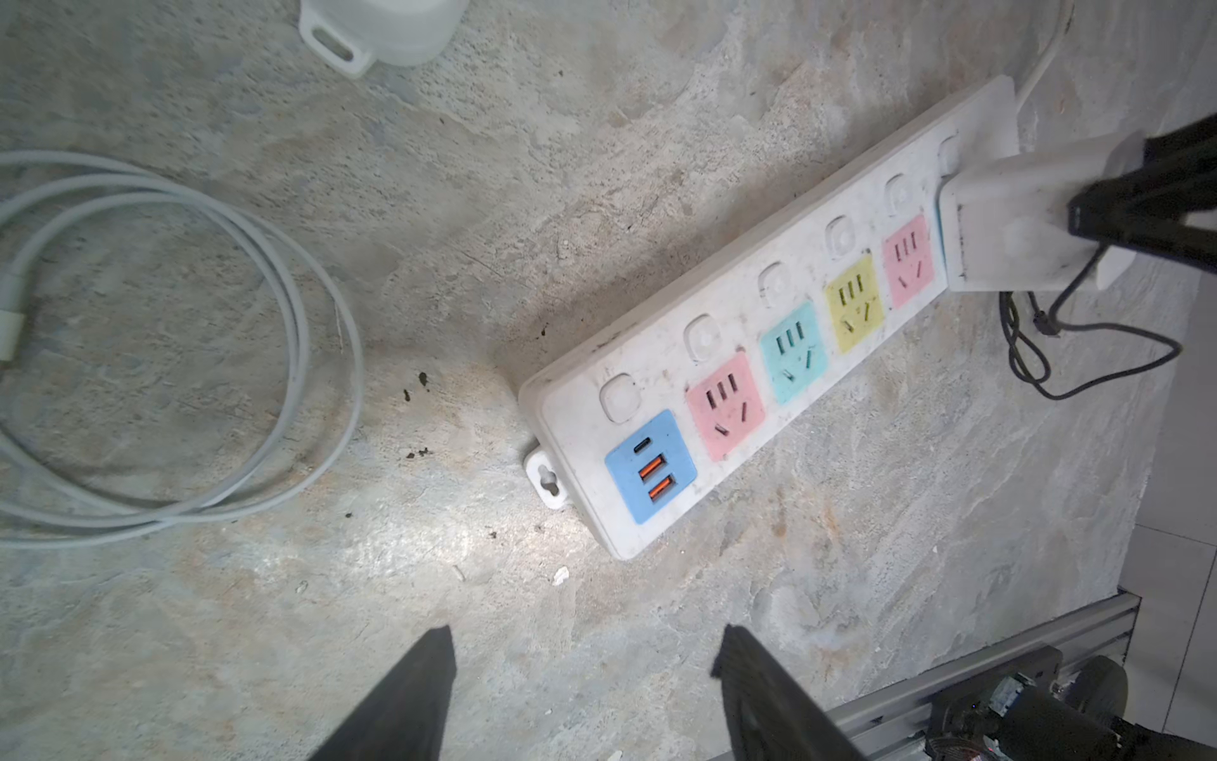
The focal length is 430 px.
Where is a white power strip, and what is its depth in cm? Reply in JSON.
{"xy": [648, 413], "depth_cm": 16.2}
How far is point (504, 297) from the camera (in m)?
0.164
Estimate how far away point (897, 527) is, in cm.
29.1
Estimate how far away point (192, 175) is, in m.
0.124
